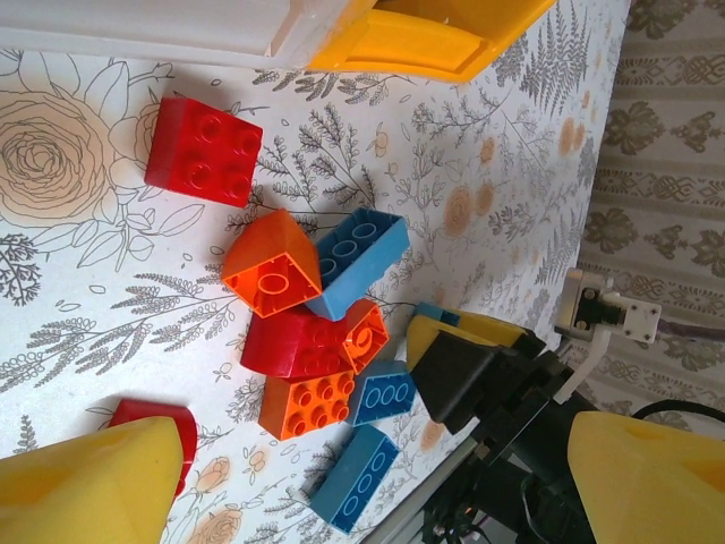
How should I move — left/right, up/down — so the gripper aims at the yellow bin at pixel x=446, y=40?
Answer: 3.4 centimeters right, then 8.0 centimeters up
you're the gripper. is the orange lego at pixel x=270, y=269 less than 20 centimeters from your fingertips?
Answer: yep
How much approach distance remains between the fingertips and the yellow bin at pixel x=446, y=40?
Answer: approximately 15.4 centimeters
